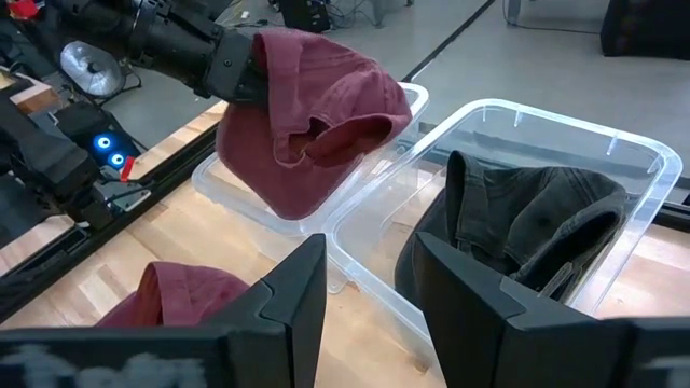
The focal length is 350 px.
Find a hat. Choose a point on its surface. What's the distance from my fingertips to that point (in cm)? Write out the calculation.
Where the fingertips would meet: at (377, 252), depth ≈ 10.9 cm
Hat: at (293, 147), depth ≈ 29.1 cm
Forward = object depth − fingertip depth = 29.1 − 10.9 = 18.2 cm
Right of the fingertips ≈ -5.1 cm
Down from the fingertips ≈ -5.6 cm
Distance = √(forward² + right² + down²) = √(18.2² + (-5.1)² + (-5.6)²) = 19.7 cm
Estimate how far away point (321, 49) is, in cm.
28.1
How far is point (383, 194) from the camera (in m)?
0.34
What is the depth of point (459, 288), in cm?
7.7
